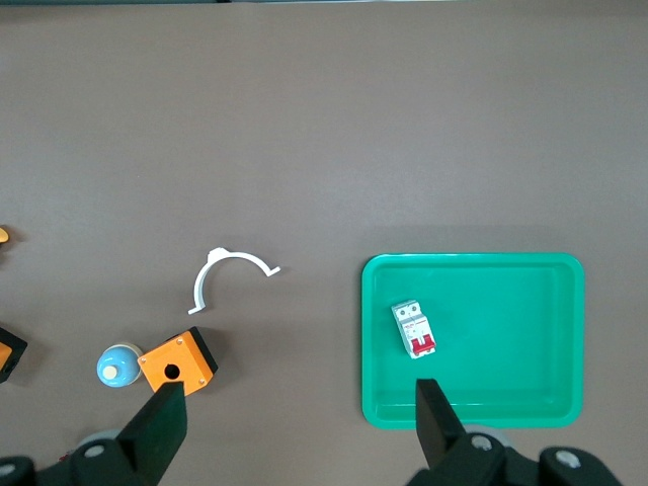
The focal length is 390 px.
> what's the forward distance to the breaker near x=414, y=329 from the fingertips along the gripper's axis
It's 14.4 in.
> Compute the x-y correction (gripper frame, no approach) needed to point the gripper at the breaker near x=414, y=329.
Go 5.3 in right and 4.0 in down.
